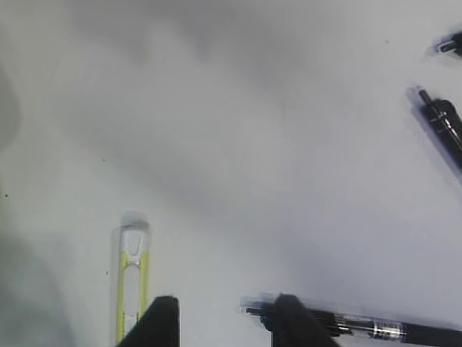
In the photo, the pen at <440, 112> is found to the right of the gripper.
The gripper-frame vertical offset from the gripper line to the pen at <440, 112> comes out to 31 millimetres up.
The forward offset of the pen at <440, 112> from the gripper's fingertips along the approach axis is 159 millimetres.
